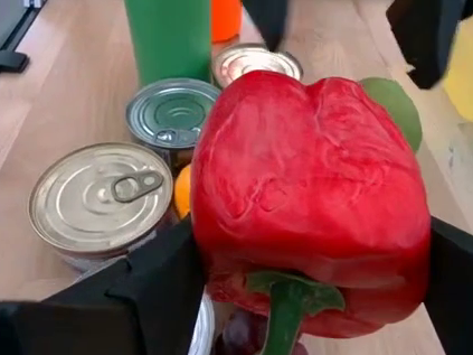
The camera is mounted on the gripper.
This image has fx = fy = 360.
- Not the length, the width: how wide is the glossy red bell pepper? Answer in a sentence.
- To grasp the glossy red bell pepper, the gripper must open about 0.057 m.
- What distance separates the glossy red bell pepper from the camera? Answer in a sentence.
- The distance from the camera to the glossy red bell pepper is 0.082 m.
